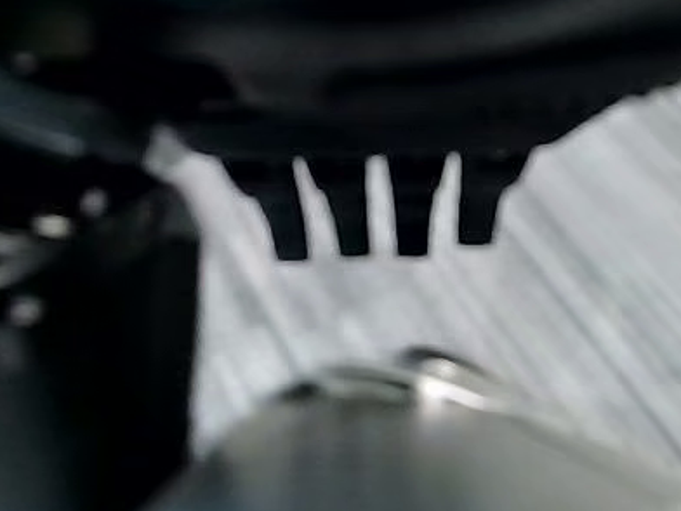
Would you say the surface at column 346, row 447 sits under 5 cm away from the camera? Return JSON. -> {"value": false}
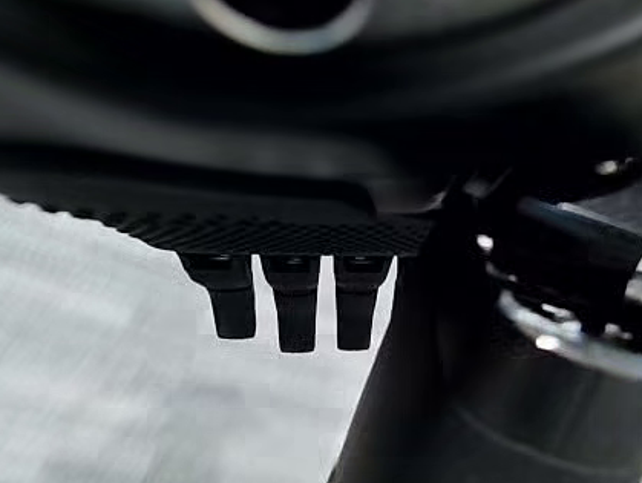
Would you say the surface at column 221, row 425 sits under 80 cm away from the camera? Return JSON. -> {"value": true}
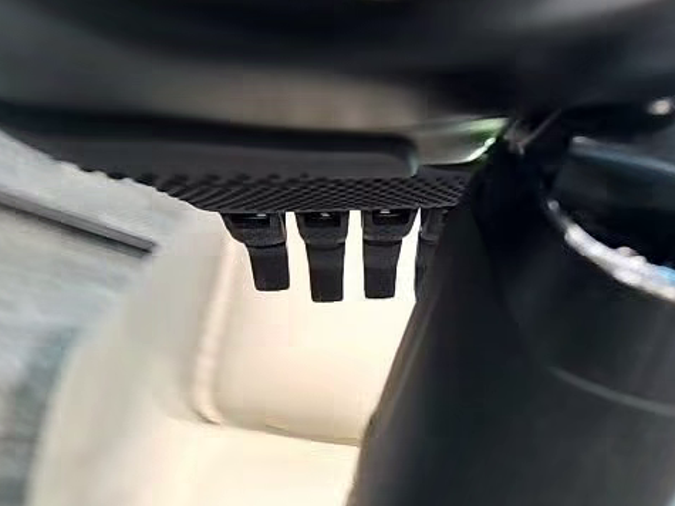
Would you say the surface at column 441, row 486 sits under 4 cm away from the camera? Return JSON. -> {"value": false}
